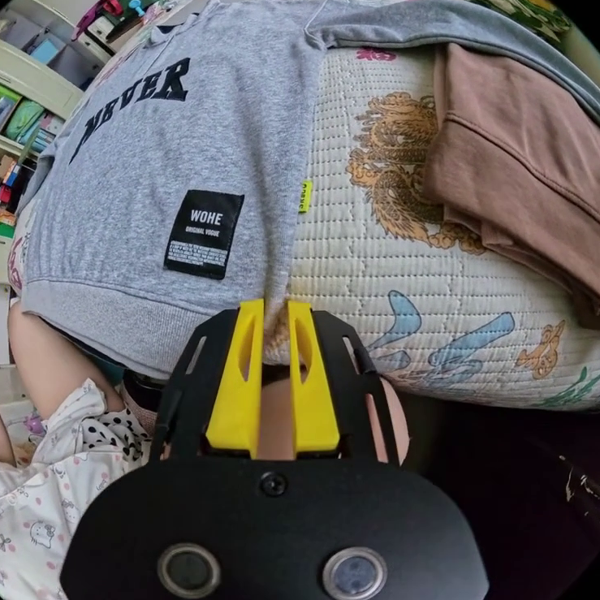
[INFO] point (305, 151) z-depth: 20.0 centimeters
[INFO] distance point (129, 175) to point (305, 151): 23.6 centimeters
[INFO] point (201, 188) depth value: 20.7 centimeters
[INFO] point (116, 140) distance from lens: 25.2 centimeters
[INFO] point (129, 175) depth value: 22.9 centimeters
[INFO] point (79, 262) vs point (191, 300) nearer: point (191, 300)
